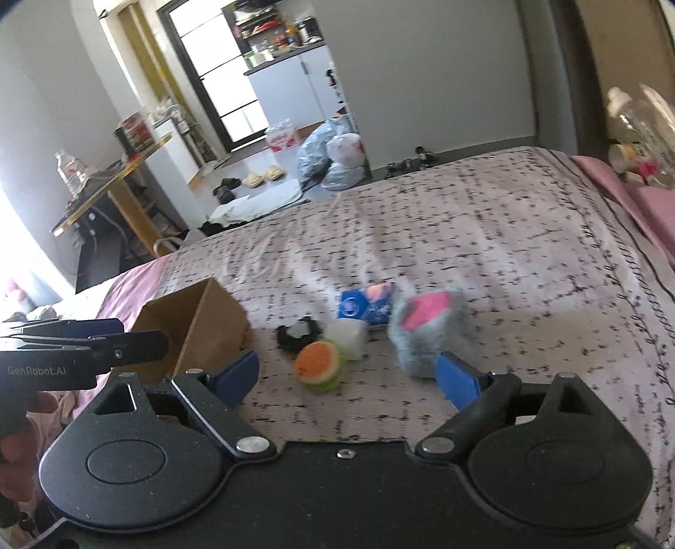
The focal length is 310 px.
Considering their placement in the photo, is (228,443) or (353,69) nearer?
(228,443)

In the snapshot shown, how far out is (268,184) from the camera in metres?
2.04

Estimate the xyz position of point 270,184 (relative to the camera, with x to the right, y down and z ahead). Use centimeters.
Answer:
(-50.7, -63.7, 202.6)

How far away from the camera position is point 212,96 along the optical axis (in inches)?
106.46

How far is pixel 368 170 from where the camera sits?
5.239 ft

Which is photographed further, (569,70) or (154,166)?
(154,166)

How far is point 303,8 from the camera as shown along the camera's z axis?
6.780ft

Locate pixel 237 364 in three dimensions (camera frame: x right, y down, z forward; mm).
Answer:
(-41, 32, 111)

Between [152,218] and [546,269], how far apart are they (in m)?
1.82

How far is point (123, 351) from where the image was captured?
143 mm

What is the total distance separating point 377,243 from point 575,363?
12.78 inches

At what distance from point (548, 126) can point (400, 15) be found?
87.0 cm

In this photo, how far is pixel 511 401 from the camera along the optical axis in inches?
2.91

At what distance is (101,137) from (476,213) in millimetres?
1930

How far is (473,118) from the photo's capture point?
4.365 feet

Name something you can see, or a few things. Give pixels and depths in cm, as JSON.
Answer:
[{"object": "grey-and-pink fuzzy ball", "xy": [426, 327], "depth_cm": 26.4}, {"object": "black scrunchie", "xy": [297, 332], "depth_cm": 37.9}, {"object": "white soft block", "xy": [349, 337], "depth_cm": 32.5}, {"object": "blue tissue pack", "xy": [365, 302], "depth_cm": 36.5}, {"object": "orange-and-green round plush", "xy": [317, 366], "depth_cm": 30.6}]

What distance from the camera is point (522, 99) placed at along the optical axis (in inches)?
47.92
